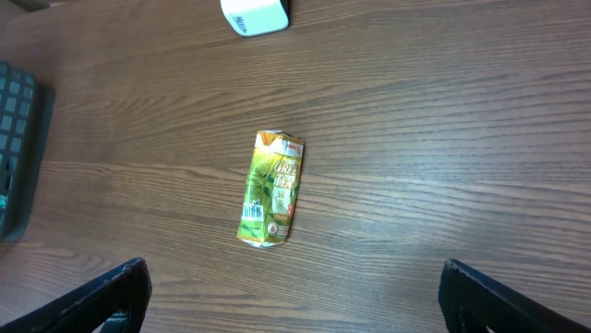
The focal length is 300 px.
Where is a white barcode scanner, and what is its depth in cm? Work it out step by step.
Position in the image: (255, 17)
Opposite edges: (226, 18), (288, 18)
Apparent size = 288 - 226 = 62 px
Real size ~ 9.1 cm
Depth = focal length * real size / apparent size = 300 * 9.1 / 62 = 44.0 cm
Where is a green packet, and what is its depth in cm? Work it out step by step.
Position in the image: (275, 166)
Opposite edges: (261, 246), (281, 131)
Apparent size = sqrt((281 - 261)**2 + (246 - 131)**2) = 117 px
Real size ~ 13.4 cm
Depth = focal length * real size / apparent size = 300 * 13.4 / 117 = 34.4 cm
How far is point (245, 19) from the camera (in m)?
0.433
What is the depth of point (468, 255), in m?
0.307
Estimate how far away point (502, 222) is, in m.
0.302
